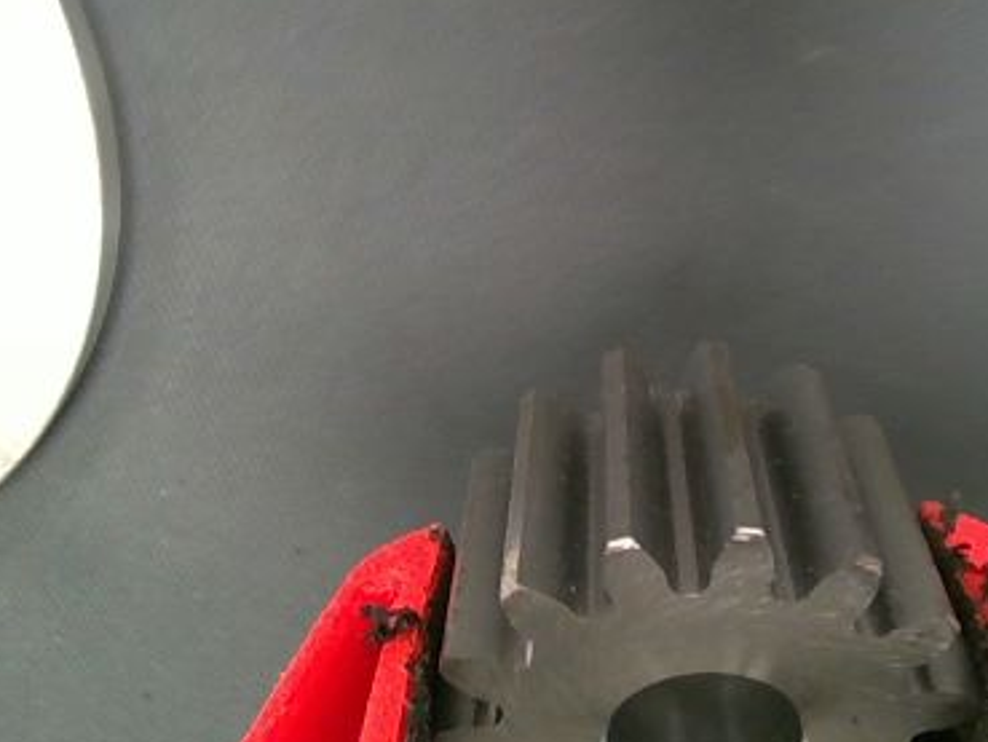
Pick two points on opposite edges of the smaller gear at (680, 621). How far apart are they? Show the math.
Real size ≈ 3.7 cm
Edge pixels: (448, 621), (954, 621)
Size in pixels = 954 − 448 = 506 px
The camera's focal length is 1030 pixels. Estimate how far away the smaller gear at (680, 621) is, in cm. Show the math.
Depth = focal length × real size ÷ size in pixels = 1030 × 3.7 ÷ 506 = 7.5 cm
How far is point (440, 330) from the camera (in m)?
0.151
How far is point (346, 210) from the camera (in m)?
0.142
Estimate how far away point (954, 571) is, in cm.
8.2
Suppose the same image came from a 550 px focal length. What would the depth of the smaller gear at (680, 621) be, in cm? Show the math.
Depth = focal length × real size ÷ size in pixels = 550 × 3.7 ÷ 506 = 4.0 cm
